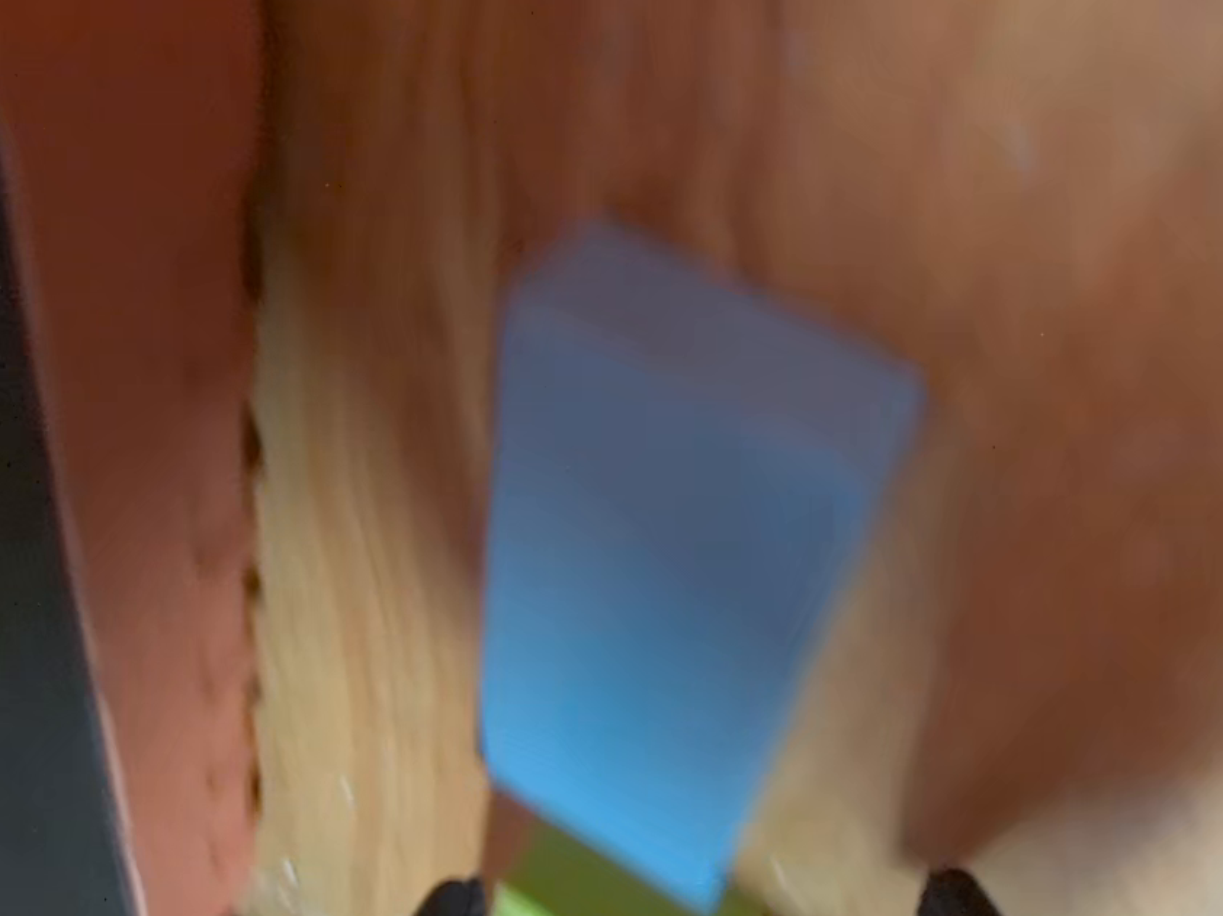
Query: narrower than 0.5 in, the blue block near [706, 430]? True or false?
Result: False
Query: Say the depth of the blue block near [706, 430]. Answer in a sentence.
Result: The camera is separated from the blue block near [706, 430] by 6.6 cm.
